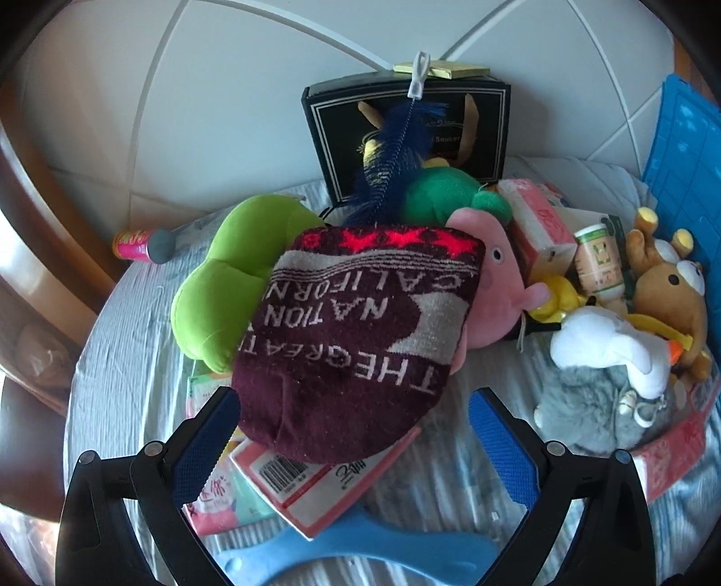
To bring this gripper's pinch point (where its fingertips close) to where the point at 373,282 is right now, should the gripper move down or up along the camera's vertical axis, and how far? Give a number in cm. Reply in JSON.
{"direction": "up", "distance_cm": 5.2}

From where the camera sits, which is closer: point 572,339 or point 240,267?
point 572,339

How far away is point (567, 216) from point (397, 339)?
10.16 inches

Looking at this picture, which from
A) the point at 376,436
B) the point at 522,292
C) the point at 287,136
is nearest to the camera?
the point at 376,436

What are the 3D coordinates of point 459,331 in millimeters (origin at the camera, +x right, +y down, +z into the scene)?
(61, 14, 156)

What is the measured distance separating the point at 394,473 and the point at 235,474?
13.3cm

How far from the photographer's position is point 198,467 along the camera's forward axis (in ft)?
0.224

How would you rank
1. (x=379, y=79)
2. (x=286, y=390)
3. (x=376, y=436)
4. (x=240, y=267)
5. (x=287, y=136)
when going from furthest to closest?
(x=287, y=136), (x=379, y=79), (x=240, y=267), (x=286, y=390), (x=376, y=436)

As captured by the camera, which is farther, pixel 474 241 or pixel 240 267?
pixel 240 267

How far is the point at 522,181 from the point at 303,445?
0.338 metres

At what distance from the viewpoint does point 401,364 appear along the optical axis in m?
0.145

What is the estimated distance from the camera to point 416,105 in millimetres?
243

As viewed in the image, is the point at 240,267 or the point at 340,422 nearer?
the point at 340,422

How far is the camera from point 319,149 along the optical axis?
1.074 ft

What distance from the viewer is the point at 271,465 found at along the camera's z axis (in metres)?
0.164

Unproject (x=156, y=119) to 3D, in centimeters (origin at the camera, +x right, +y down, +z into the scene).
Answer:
(-35.8, -33.9, 31.3)

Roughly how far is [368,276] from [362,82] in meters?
0.274

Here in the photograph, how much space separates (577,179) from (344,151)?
457 millimetres

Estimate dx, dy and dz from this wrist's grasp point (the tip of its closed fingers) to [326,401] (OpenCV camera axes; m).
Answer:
(-0.016, 0.018, 0.021)

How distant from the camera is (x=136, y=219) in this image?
18.60 inches

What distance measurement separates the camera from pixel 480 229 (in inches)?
8.12

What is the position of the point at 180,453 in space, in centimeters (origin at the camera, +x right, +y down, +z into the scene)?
(-5.2, 4.3, 6.3)

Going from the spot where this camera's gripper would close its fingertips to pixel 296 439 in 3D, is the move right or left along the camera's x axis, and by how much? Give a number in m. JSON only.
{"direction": "left", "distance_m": 0.035}

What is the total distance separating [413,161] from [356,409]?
9.46 inches

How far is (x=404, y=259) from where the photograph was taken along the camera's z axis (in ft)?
0.611

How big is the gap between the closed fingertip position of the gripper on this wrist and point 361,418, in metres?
0.027

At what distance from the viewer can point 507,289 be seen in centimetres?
19.8
